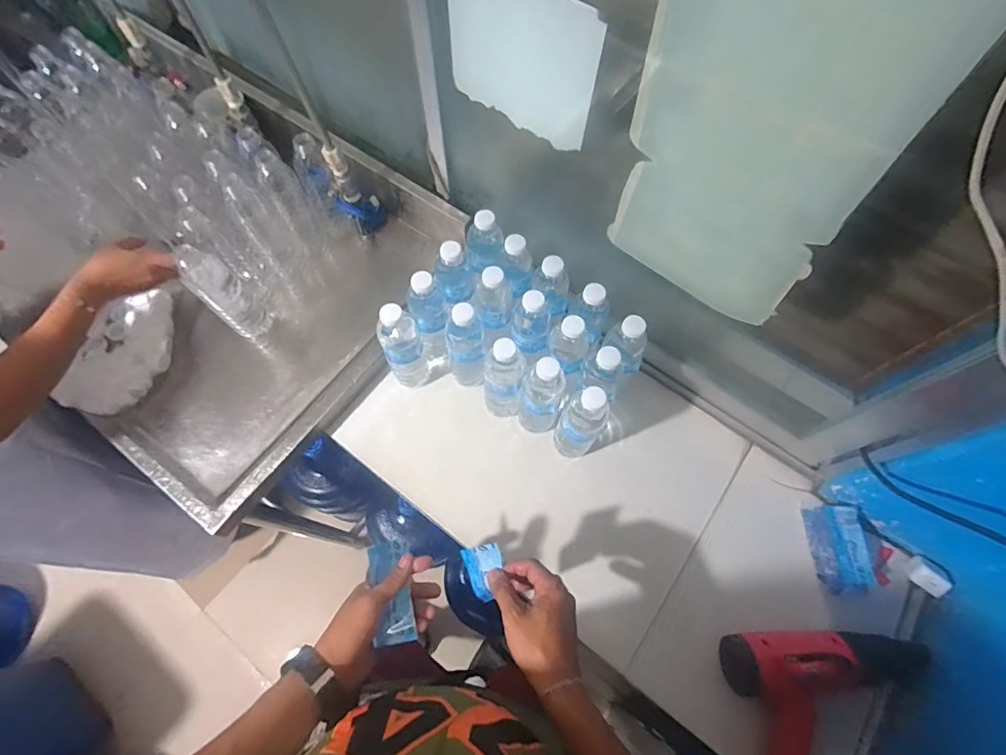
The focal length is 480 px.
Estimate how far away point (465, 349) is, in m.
0.739
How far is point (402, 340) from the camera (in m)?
0.735
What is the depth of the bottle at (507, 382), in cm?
74.8
